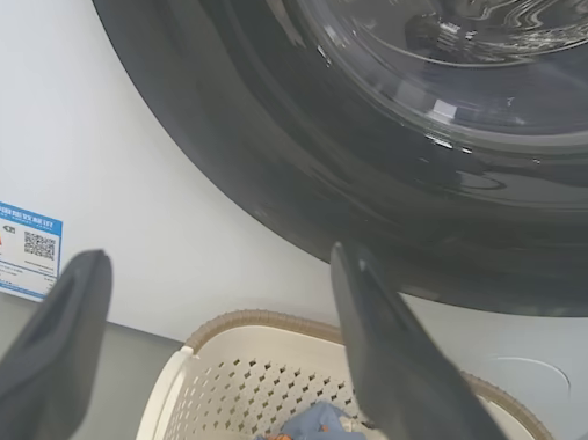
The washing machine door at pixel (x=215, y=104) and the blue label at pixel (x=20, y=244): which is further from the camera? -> Looks like the blue label.
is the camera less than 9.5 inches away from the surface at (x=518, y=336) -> no
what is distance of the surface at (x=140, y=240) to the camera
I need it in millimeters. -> It's about 431 millimeters away.
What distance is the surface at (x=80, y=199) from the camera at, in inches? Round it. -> Maybe 16 inches.
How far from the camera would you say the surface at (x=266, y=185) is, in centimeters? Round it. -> It's roughly 35 centimeters from the lens.
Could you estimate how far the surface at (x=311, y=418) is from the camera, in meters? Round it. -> I'd say 0.46 meters.
